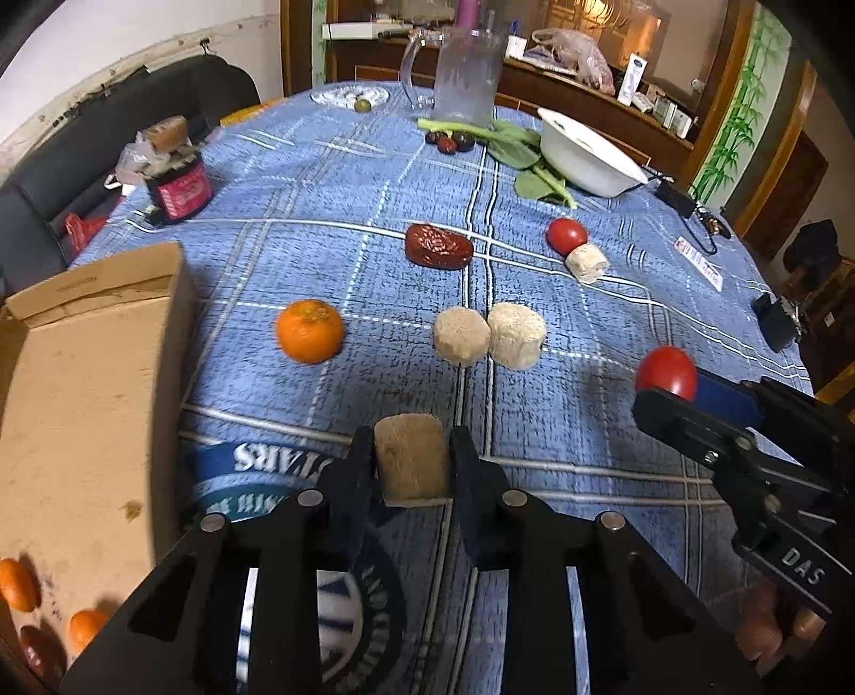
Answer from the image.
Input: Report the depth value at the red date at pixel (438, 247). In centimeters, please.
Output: about 19.1 centimeters
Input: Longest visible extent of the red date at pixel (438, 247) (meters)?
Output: about 0.043 meters
